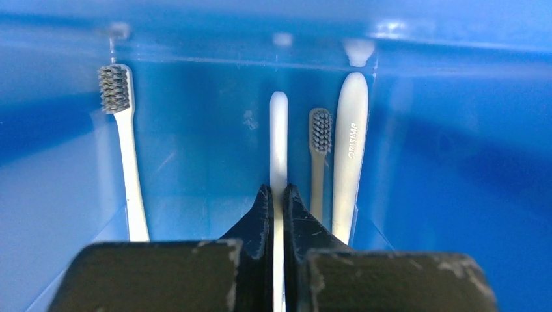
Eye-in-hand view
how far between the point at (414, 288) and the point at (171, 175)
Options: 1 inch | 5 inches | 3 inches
5 inches
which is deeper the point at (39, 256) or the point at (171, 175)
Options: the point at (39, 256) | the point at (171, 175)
the point at (171, 175)
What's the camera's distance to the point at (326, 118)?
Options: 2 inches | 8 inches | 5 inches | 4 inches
5 inches
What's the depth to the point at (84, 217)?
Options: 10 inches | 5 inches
5 inches
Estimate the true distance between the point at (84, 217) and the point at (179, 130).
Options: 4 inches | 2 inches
2 inches
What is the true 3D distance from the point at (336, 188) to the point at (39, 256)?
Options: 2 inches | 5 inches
5 inches
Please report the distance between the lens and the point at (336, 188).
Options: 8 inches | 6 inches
6 inches
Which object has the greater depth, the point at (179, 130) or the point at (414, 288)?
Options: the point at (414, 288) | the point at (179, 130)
the point at (179, 130)
